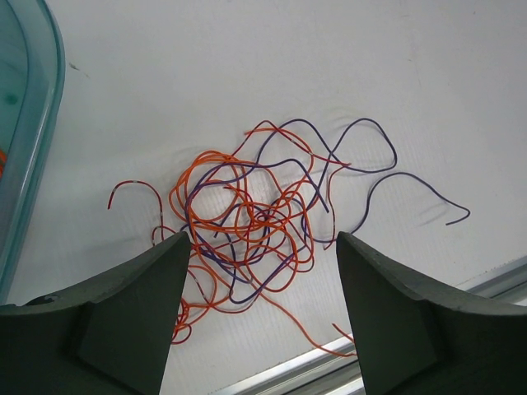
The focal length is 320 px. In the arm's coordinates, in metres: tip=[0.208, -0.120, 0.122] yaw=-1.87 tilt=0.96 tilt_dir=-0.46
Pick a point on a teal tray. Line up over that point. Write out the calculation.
Teal tray: pixel (31, 48)
Where the gripper would land: (219, 237)
Offset right in the image ≈ -0.104 m
Offset up in the image ≈ 0.097 m
Image right, in the arm's axes = (cos(yaw), sin(yaw)) = (cos(-1.87), sin(-1.87)) = (-0.295, -0.956)
Image up, in the arm's axes = (-sin(yaw), cos(yaw)) = (0.956, -0.295)
Move = offset right × image right + offset up × image up = -0.104 × (-0.295, -0.956) + 0.097 × (0.956, -0.295) = (0.123, 0.071) m
Goal = tip + move = (0.208, -0.120) + (0.123, 0.071) = (0.331, -0.049) m
Distance to move = √(0.123² + 0.071²) = 0.142 m
Lined up before the move (within 0.02 m)? 0.142 ≥ 0.02, so no
